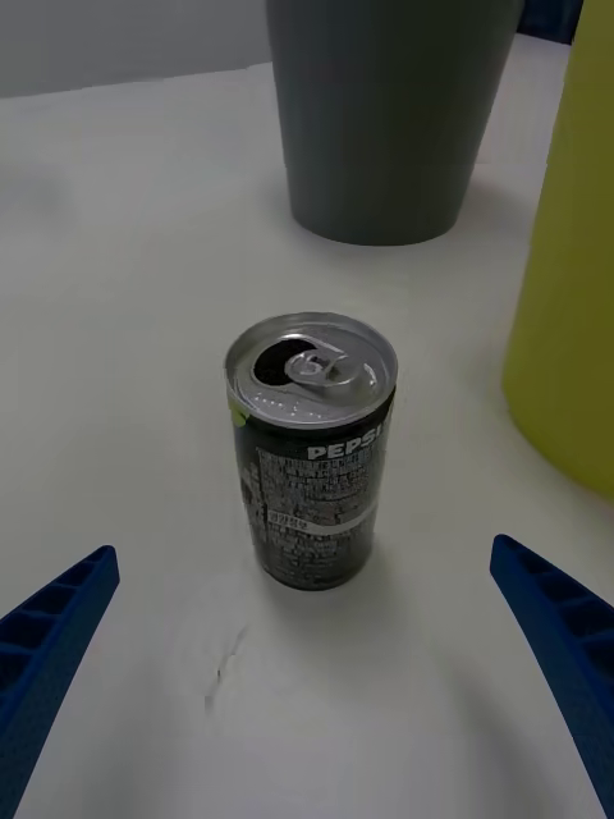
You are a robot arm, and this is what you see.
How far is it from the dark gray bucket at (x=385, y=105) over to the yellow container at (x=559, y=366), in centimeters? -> 22.6 centimetres
